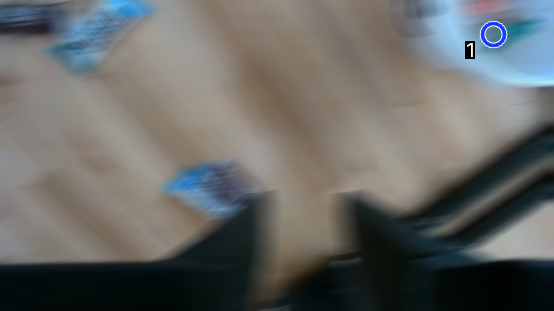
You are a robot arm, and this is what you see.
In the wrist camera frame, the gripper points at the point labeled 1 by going up.
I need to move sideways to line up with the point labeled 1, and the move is 0.17 metres to the right.
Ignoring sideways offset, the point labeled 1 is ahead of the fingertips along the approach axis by 0.17 metres.
